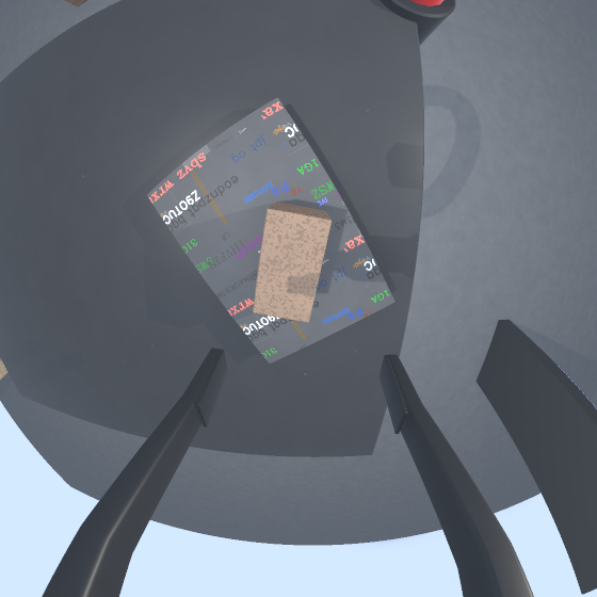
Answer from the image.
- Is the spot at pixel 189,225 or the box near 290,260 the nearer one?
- The box near 290,260.
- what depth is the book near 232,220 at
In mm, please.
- About 236 mm.
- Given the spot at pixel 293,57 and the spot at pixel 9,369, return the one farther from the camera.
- The spot at pixel 9,369.
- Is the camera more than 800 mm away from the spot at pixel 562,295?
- Yes.
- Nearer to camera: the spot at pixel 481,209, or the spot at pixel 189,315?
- The spot at pixel 189,315.
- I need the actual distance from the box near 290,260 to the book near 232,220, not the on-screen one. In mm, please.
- About 84 mm.
